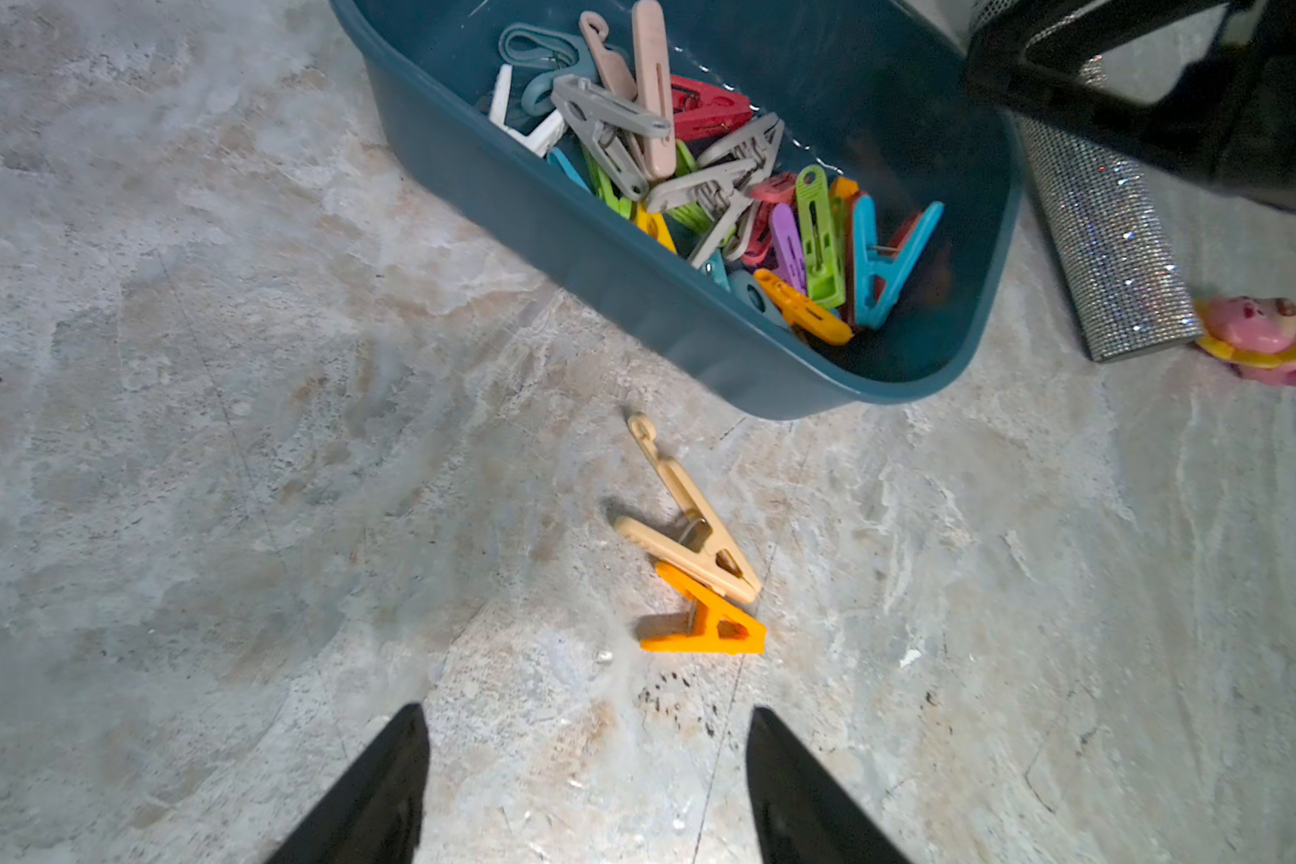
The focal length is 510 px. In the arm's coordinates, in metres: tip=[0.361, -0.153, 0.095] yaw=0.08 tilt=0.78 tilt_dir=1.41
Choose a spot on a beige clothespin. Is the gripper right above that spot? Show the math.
Beige clothespin: at (710, 521)
Going straight down, the gripper lands at: (530, 659)
Offset right in the image ≈ 0.065 m
Offset up in the image ≈ 0.044 m
Image right, in the arm's axes = (cos(yaw), sin(yaw)) = (cos(0.08), sin(0.08)) = (0.997, 0.080)
Image up, in the arm's axes = (-sin(yaw), cos(yaw)) = (-0.080, 0.997)
Move = offset right × image right + offset up × image up = 0.065 × (0.997, 0.080) + 0.044 × (-0.080, 0.997) = (0.061, 0.049) m
Goal = tip + move = (0.361, -0.153) + (0.061, 0.049) = (0.422, -0.104) m
Length of the move = √(0.061² + 0.049²) = 0.078 m
Lined up (within 0.02 m)? 0.078 ≥ 0.02, so no
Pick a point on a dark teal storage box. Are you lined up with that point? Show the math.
Dark teal storage box: at (576, 247)
Going straight down, the gripper lands at: (530, 659)
Offset right in the image ≈ 0.007 m
Offset up in the image ≈ 0.124 m
Image right, in the arm's axes = (cos(yaw), sin(yaw)) = (cos(0.08), sin(0.08)) = (0.997, 0.080)
Image up, in the arm's axes = (-sin(yaw), cos(yaw)) = (-0.080, 0.997)
Move = offset right × image right + offset up × image up = 0.007 × (0.997, 0.080) + 0.124 × (-0.080, 0.997) = (-0.003, 0.124) m
Goal = tip + move = (0.361, -0.153) + (-0.003, 0.124) = (0.358, -0.029) m
Length of the move = √((-0.003)² + 0.124²) = 0.124 m
Lined up (within 0.02 m)? 0.124 ≥ 0.02, so no
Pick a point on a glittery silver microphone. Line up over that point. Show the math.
Glittery silver microphone: at (1101, 232)
Going straight down, the gripper lands at: (530, 659)
Offset right in the image ≈ 0.293 m
Offset up in the image ≈ 0.190 m
Image right, in the arm's axes = (cos(yaw), sin(yaw)) = (cos(0.08), sin(0.08)) = (0.997, 0.080)
Image up, in the arm's axes = (-sin(yaw), cos(yaw)) = (-0.080, 0.997)
Move = offset right × image right + offset up × image up = 0.293 × (0.997, 0.080) + 0.190 × (-0.080, 0.997) = (0.277, 0.213) m
Goal = tip + move = (0.361, -0.153) + (0.277, 0.213) = (0.638, 0.060) m
Length of the move = √(0.277² + 0.213²) = 0.349 m
Already lined up (within 0.02 m)? 0.349 ≥ 0.02, so no
